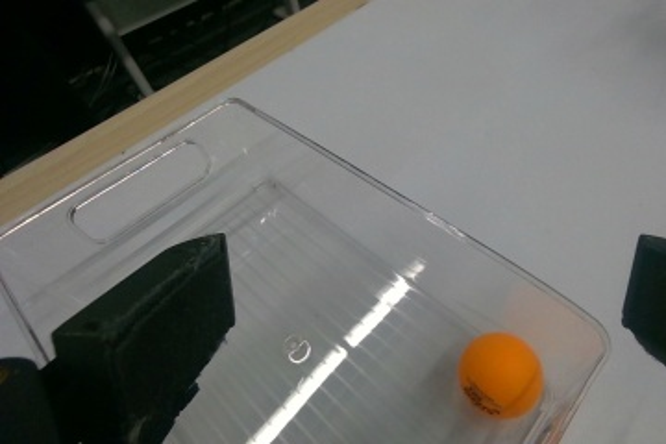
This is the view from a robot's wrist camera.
**Question:** Width across the orange ball at (500, 367), please. I need it in millimetres.
**Answer:** About 37 mm.

**Question:** Can you tell how far the orange ball at (500, 367) is from the camera? I need it in millimetres.
**Answer:** About 183 mm.

